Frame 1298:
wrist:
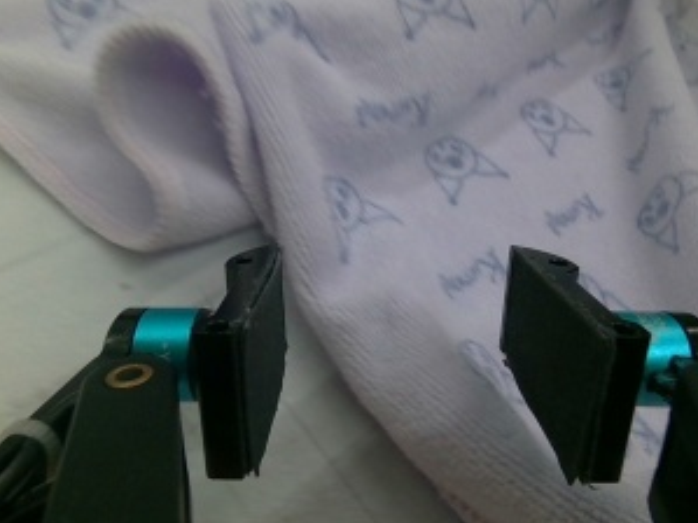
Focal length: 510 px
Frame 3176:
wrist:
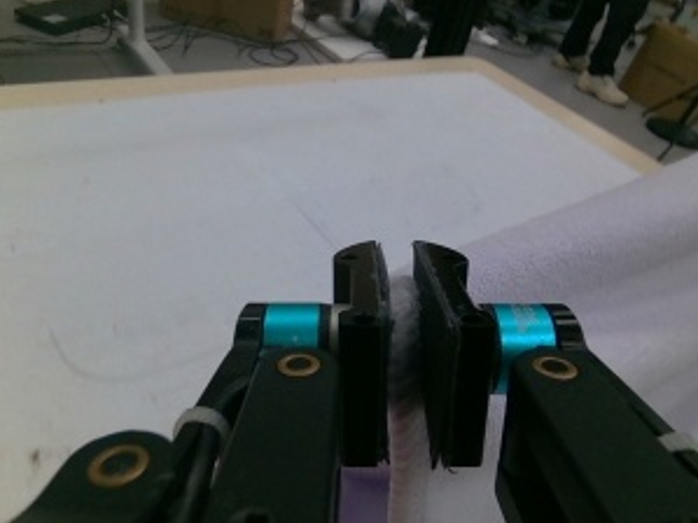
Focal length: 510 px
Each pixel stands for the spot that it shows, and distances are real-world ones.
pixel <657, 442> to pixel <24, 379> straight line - 20.9 cm.
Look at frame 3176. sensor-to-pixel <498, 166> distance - 40.7 cm.
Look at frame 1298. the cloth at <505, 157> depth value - 17.8 cm.
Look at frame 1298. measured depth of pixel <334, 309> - 10.5 cm.
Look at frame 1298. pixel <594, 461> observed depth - 7.4 cm.
